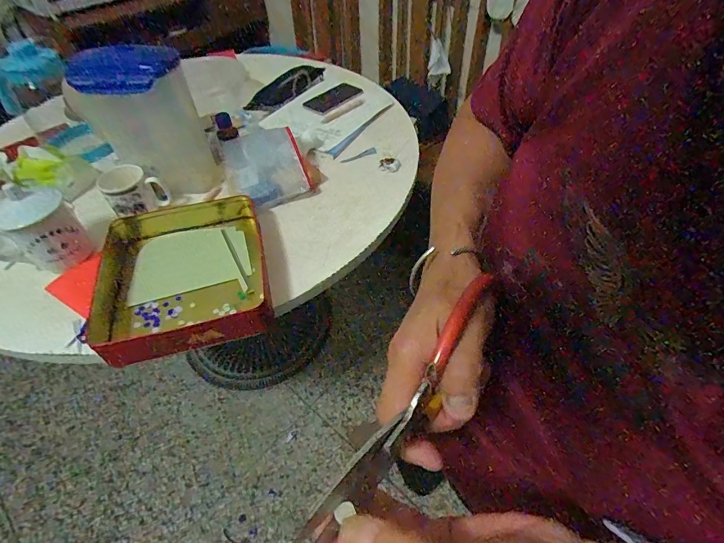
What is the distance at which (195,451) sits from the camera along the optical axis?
3.813 ft

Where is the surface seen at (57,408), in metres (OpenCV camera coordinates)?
(-0.968, 0.436, 1.253)

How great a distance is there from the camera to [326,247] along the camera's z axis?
0.688 metres

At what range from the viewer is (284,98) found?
1.014 meters

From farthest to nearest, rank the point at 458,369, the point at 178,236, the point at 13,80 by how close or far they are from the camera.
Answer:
the point at 13,80 > the point at 178,236 > the point at 458,369

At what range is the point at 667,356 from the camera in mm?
257

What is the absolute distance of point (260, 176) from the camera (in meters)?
0.758

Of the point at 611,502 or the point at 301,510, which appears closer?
the point at 611,502

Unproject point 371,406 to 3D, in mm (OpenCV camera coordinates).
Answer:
(30, 414, 1215)

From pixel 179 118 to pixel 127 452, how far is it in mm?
956

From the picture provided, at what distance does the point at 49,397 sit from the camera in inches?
50.24

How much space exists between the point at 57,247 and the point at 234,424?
781 mm

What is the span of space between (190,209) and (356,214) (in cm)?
29.4

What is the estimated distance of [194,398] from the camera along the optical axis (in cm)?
126.7

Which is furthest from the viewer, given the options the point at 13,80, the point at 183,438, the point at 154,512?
the point at 183,438

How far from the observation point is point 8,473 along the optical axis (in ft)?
3.715

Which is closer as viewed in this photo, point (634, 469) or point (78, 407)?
point (634, 469)

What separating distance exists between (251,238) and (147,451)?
868 millimetres

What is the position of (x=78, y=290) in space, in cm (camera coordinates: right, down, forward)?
(-48.4, 3.2, 67.5)

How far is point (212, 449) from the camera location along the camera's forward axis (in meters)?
1.163

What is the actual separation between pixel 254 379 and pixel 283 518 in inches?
16.65

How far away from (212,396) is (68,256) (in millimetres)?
759
